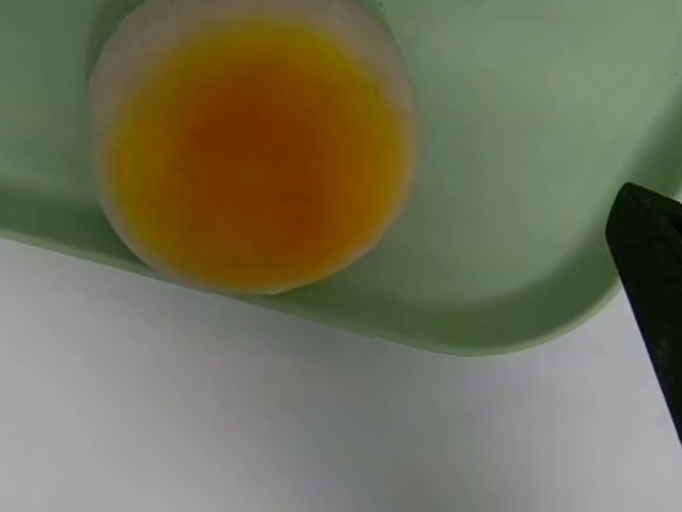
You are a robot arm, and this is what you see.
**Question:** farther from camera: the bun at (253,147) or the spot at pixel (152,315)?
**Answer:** Of the two, the bun at (253,147) and the spot at pixel (152,315), the farther is the spot at pixel (152,315).

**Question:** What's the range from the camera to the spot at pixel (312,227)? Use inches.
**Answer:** The camera is separated from the spot at pixel (312,227) by 5.9 inches.

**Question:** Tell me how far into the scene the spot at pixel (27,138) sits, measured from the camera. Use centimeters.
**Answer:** The spot at pixel (27,138) appears at a camera distance of 18.1 centimeters.

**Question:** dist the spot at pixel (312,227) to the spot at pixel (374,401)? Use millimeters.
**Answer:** The distance of the spot at pixel (312,227) from the spot at pixel (374,401) is about 98 millimeters.

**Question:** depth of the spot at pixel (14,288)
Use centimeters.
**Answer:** The depth of the spot at pixel (14,288) is 20.5 centimeters.

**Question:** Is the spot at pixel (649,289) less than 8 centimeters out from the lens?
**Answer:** No.

